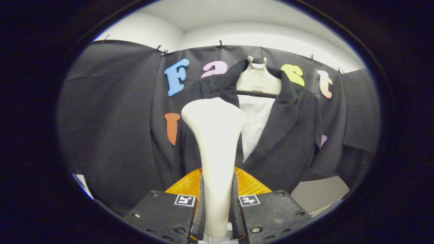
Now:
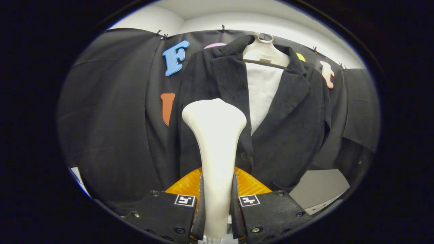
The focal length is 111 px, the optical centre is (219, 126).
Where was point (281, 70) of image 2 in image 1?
[272, 100]
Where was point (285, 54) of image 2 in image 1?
[278, 78]
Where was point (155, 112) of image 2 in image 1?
[159, 130]
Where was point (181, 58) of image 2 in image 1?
[182, 78]
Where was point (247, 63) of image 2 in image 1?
[239, 97]
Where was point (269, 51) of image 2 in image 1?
[261, 78]
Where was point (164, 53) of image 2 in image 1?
[165, 72]
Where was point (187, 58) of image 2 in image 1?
[188, 78]
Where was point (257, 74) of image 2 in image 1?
[249, 108]
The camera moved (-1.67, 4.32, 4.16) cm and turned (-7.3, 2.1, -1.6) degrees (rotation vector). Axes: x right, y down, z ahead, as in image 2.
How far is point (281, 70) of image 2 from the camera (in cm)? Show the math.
Same point in image 1: (272, 100)
Lens distortion: too large to triangulate
Depth ≈ 17.6 cm
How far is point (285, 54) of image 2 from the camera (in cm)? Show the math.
Same point in image 1: (278, 78)
Lens distortion: too large to triangulate
Depth ≈ 18.6 cm
